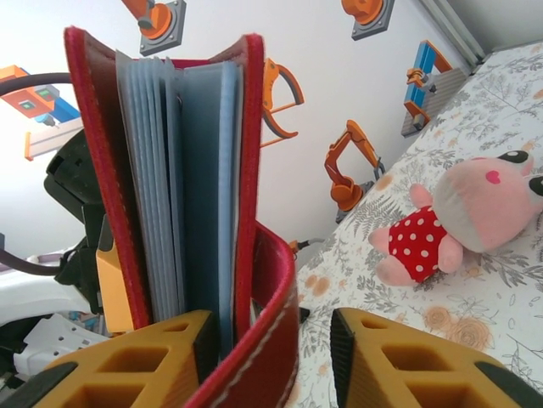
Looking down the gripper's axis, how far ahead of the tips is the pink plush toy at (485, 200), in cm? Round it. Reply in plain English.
The forward distance from the fingertips along the gripper's axis to the pink plush toy at (485, 200) is 24 cm.
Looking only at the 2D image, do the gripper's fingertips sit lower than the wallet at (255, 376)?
No.
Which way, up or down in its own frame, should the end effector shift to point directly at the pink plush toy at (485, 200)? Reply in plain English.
For pointing at the pink plush toy at (485, 200), the required vertical shift in gripper coordinates is down.
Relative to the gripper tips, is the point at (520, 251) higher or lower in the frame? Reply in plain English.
In the frame, the point at (520, 251) appears higher than the gripper tips.
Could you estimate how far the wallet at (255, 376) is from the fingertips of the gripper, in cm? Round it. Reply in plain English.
Right now, the wallet at (255, 376) is 3 cm from the gripper tips.
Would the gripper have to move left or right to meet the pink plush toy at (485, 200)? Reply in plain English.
To bring the tool in line with the pink plush toy at (485, 200), nudge it right.
